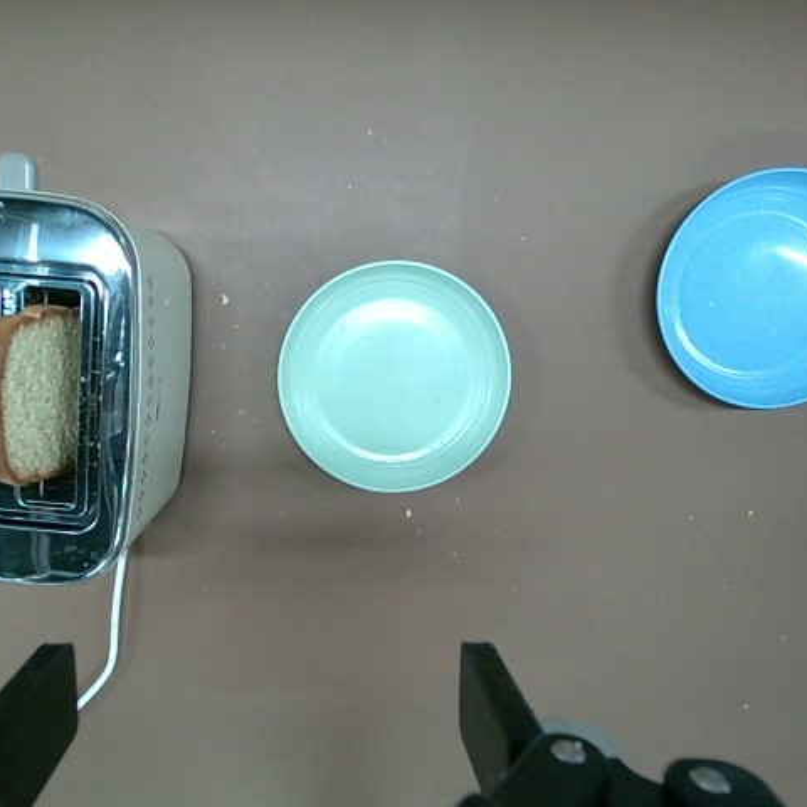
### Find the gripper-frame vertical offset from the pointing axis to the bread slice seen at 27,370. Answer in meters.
up by 0.066 meters

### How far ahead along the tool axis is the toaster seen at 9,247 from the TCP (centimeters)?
about 23.8 centimeters

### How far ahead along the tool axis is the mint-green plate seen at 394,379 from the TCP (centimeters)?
about 41.6 centimeters

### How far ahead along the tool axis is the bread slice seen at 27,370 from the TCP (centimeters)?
about 21.9 centimeters

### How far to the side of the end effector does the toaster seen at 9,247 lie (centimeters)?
left by 17.2 centimeters

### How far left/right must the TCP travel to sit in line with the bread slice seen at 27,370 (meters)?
left by 0.155 meters

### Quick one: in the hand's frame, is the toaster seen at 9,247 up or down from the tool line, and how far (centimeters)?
up by 14.0 centimeters

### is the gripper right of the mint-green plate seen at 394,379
no

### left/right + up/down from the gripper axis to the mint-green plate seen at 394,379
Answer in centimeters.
right by 8.2 centimeters, up by 5.4 centimeters

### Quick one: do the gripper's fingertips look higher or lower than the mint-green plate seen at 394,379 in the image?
lower

